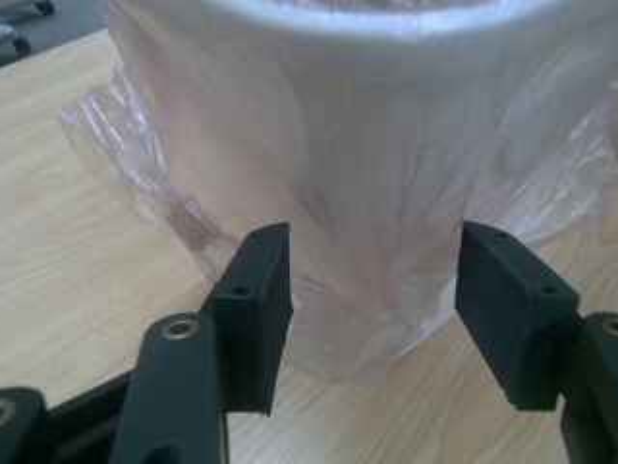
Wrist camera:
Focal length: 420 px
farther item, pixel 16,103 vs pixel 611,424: Pixel 16,103.
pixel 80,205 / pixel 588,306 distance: 29.5 cm.
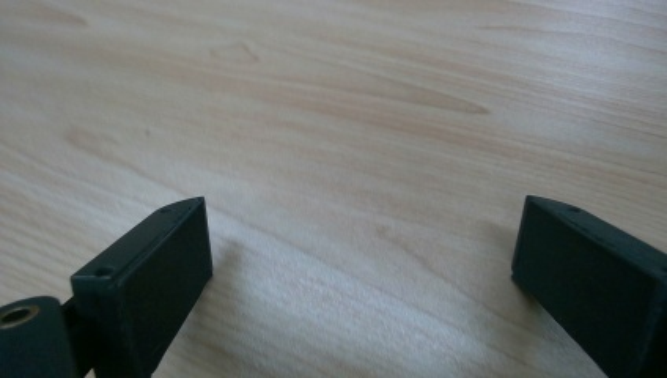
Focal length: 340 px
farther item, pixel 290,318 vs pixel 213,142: Pixel 213,142.
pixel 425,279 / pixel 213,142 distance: 8.5 cm.
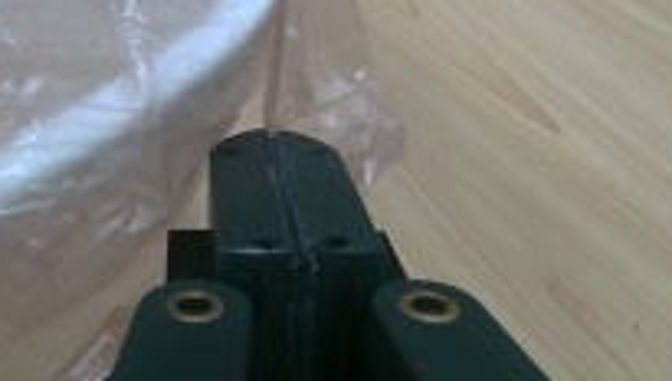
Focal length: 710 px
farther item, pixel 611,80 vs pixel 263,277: Pixel 611,80.
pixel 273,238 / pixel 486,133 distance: 21.1 cm.
